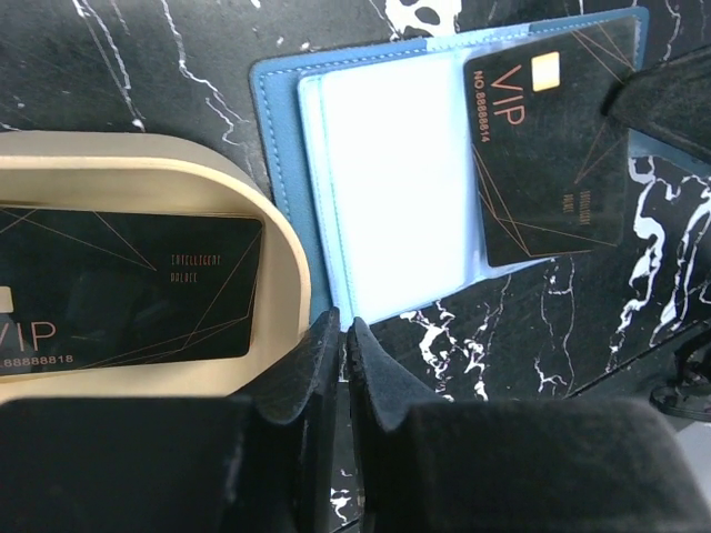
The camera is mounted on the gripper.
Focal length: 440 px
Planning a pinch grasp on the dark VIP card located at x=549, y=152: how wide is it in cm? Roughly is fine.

5 centimeters

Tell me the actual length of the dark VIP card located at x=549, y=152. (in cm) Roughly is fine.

9 centimeters

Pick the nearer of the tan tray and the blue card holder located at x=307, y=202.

The tan tray

